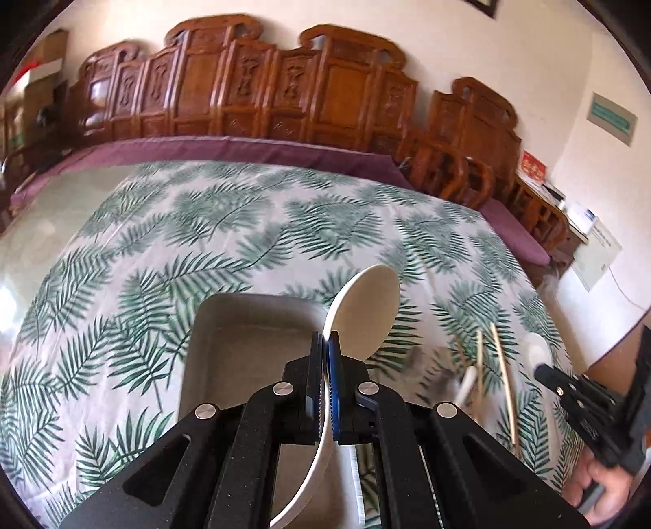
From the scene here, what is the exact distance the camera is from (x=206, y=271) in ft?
0.941

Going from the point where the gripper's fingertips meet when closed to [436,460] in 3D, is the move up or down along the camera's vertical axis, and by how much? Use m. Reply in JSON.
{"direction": "down", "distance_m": 0.018}

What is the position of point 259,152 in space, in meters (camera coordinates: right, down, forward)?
(-0.256, -0.485, 0.866)

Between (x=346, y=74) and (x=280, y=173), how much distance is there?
32.61 inches

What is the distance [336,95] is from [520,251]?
107.5 cm

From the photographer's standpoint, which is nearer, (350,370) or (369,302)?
(350,370)

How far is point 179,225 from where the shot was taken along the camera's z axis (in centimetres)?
33.3

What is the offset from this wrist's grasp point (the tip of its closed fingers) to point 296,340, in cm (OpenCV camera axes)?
(-2.9, 2.8, 11.1)

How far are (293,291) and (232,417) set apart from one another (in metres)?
0.229

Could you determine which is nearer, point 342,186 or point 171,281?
point 171,281

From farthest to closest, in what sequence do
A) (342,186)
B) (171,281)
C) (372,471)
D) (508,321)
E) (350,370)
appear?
(342,186), (508,321), (171,281), (372,471), (350,370)

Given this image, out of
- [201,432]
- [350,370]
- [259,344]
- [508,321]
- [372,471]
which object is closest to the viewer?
[201,432]

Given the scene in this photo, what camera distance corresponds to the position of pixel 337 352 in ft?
0.336

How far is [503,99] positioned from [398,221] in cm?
135.5

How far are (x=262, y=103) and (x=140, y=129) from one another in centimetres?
67.7

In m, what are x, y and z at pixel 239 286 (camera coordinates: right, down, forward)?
(-0.101, 0.011, 0.283)

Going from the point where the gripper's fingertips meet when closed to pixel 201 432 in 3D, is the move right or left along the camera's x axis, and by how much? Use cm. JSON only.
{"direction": "left", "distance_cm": 3.5}

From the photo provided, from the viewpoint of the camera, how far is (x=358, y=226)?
424mm

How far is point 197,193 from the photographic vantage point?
402mm

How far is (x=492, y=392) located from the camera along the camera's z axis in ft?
0.803

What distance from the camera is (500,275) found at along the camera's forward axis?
17.29 inches

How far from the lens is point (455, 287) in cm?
37.1

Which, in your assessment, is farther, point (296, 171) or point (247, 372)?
point (296, 171)

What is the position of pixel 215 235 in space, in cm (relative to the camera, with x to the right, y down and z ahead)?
(-15.9, -5.9, 33.4)

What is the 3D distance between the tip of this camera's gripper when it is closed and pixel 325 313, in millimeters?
91

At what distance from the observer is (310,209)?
42.9cm

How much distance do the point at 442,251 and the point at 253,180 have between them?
398 mm
